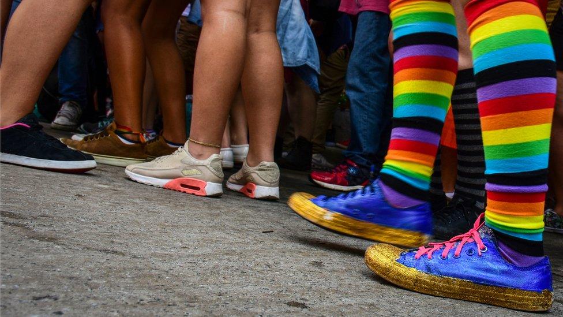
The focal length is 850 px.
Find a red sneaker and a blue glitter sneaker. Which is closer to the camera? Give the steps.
Red sneaker: pixel (342, 176), depth ≈ 253.6 cm
Blue glitter sneaker: pixel (469, 271), depth ≈ 137.6 cm
Comparison: 137.6 < 253.6
Answer: blue glitter sneaker
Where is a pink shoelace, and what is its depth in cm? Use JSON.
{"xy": [455, 239], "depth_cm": 143.1}
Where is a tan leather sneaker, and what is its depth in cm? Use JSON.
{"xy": [256, 181], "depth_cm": 201.6}
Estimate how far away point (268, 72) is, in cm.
205.7
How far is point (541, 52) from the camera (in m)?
1.339
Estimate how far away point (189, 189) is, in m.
1.902
